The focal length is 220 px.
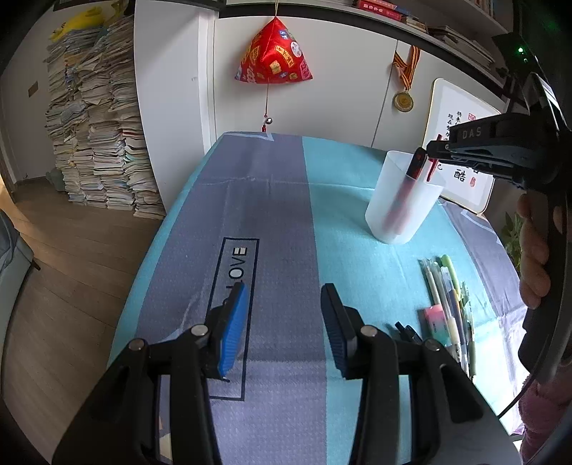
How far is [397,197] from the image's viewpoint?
20.8 cm

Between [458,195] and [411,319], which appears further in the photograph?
[458,195]

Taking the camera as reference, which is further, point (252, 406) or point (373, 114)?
point (373, 114)

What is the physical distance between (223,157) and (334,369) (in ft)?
1.133

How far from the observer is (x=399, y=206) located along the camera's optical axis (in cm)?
21.1

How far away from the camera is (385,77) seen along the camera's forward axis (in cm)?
46.8

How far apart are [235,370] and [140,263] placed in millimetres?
857

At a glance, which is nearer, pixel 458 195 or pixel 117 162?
pixel 458 195

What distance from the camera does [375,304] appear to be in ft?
0.630

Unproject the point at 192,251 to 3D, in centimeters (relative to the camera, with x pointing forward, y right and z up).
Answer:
(21.3, -9.8, -1.9)

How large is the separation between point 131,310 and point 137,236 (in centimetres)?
89.7

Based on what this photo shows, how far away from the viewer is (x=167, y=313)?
163 mm

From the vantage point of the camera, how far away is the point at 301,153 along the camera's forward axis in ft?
1.249

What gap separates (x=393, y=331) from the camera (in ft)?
0.564

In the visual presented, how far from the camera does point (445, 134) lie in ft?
0.995

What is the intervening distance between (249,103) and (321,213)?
1.615ft

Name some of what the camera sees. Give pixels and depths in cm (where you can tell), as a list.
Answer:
- darker pen [411,175]
- pink-and-green eraser [436,320]: 16.9 cm
- cloth-covered bench [279,200]: 28.2 cm

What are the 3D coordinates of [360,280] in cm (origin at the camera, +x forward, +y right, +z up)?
(21.0, 7.4, -4.7)
